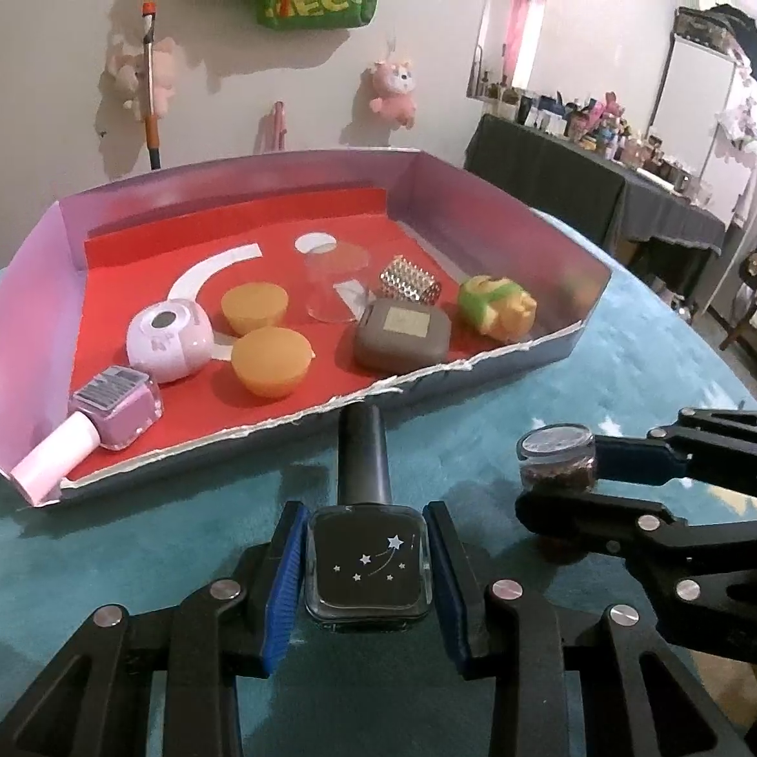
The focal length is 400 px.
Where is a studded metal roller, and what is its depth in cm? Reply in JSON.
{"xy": [410, 288], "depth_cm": 22.0}
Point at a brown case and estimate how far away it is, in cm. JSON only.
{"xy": [403, 333], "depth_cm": 19.6}
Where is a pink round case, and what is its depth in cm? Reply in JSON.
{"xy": [170, 339], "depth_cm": 17.0}
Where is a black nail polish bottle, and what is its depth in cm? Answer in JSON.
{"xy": [367, 568], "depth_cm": 10.0}
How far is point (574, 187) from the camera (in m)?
0.94
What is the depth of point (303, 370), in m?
0.17
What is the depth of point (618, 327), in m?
0.27
